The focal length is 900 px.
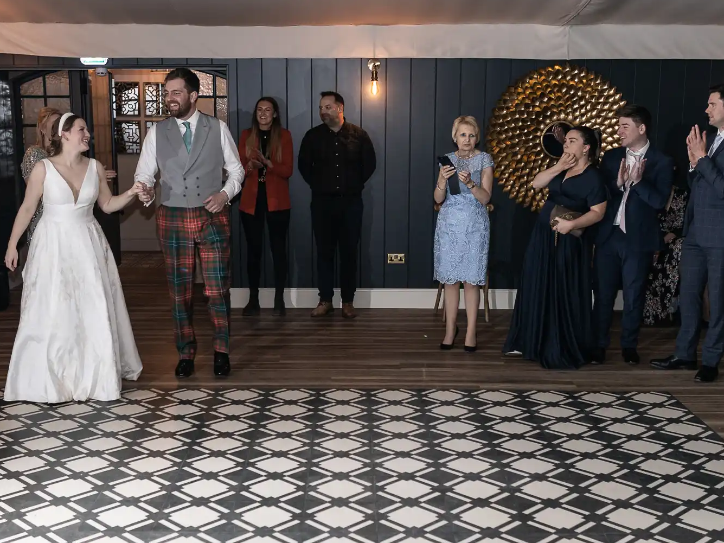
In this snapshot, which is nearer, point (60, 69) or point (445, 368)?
point (445, 368)

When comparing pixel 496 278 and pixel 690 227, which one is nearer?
pixel 690 227

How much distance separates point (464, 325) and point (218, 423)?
2.60m

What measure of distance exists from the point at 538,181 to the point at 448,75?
6.27ft

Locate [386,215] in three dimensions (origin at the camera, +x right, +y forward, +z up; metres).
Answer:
(0.20, 7.40, 0.46)

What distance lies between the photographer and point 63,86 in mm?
8179

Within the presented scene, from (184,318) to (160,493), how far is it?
1681mm

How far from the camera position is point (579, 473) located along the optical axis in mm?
4056

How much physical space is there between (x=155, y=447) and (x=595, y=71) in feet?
15.8

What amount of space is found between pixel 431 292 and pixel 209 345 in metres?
2.13

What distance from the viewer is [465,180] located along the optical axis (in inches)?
225

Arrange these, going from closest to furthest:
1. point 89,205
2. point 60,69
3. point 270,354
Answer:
point 89,205
point 270,354
point 60,69

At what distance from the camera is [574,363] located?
18.7ft

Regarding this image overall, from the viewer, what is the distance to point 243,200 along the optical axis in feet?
22.9

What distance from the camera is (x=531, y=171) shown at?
23.7 feet

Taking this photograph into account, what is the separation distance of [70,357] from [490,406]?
7.65 feet

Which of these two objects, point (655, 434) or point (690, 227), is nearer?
point (655, 434)

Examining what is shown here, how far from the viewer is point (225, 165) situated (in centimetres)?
522

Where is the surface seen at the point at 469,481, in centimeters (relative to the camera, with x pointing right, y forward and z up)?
(47, 393, -91)

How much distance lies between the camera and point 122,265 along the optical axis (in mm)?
9204

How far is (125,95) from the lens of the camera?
9.91m

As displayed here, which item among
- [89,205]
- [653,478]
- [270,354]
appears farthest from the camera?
[270,354]

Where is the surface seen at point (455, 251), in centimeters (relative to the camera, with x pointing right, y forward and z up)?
(61, 590, 13)
